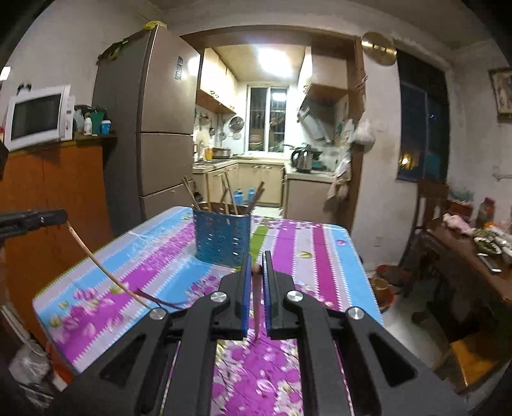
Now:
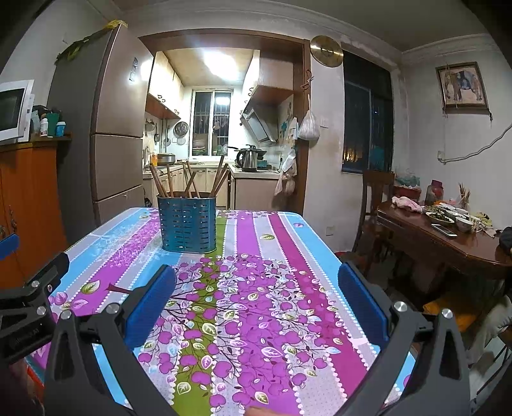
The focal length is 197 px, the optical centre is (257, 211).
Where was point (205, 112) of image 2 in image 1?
[261, 108]
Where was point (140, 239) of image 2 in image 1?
[176, 244]
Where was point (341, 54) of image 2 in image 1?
[394, 52]
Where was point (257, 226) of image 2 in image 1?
[298, 239]
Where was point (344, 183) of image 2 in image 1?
[398, 192]
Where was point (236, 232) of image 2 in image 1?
[274, 246]
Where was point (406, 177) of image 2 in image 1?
[460, 191]
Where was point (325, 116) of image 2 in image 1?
[381, 119]
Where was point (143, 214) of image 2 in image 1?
[186, 215]
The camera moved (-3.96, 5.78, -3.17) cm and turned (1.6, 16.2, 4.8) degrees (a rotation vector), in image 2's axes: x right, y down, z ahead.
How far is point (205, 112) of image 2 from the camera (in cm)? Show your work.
Match in image 1: (261, 108)
Lens distortion: too large to triangulate
Estimated depth ≈ 334.1 cm
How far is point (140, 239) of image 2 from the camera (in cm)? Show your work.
Match in image 1: (176, 244)
Lens distortion: too large to triangulate
Estimated depth ≈ 50.4 cm
